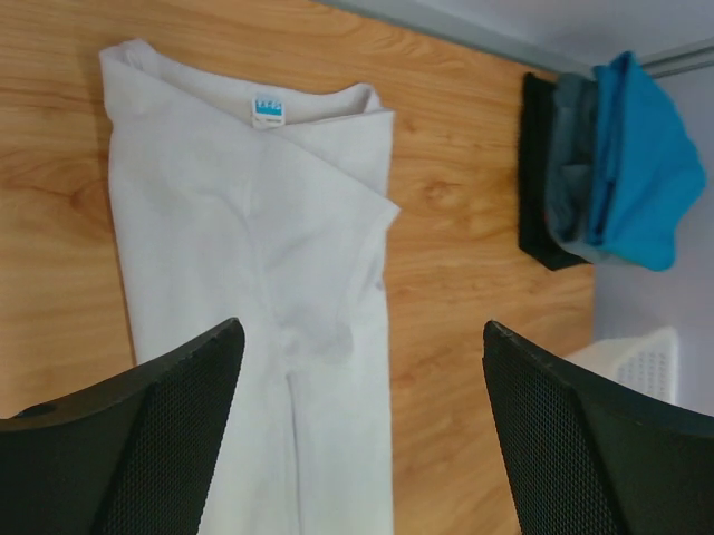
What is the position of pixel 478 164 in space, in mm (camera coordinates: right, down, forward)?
(128, -120, 489)

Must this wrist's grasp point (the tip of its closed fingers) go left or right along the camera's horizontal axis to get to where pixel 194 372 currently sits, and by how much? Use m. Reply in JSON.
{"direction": "left", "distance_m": 0.040}

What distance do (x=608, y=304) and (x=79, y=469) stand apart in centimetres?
81.7

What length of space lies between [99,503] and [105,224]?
0.798ft

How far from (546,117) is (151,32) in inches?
17.08

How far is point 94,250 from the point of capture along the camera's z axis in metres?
0.267

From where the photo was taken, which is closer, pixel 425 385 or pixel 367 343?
pixel 367 343

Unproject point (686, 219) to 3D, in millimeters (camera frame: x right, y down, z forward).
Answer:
(479, -77, 640)

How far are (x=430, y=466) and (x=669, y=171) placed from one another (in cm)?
45.8

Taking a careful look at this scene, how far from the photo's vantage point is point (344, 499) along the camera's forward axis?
405 millimetres

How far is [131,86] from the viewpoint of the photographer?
0.831 ft

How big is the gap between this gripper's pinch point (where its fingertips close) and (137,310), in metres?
0.198

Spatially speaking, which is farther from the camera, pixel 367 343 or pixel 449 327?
pixel 449 327

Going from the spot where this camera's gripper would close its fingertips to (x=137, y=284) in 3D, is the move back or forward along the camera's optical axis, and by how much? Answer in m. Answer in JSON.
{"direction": "forward", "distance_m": 0.132}

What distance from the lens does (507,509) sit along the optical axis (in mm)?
590

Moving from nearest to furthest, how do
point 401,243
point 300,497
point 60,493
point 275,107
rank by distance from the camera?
point 60,493 → point 275,107 → point 300,497 → point 401,243

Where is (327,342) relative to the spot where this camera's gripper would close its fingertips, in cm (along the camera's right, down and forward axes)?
(-3.1, 4.2, 23.1)

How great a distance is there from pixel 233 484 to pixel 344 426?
4.23 inches

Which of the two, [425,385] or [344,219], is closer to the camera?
[344,219]

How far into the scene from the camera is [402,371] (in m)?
0.443

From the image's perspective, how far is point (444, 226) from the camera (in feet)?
1.520

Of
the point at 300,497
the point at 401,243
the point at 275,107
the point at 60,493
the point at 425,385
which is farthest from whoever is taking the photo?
the point at 425,385

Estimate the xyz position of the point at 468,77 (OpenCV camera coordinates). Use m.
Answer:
(0.111, -0.208, 0.466)

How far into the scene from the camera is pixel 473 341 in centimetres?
51.1

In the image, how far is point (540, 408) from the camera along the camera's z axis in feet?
0.323

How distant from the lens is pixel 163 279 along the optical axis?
0.291m

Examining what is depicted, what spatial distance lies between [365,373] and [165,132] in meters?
0.263
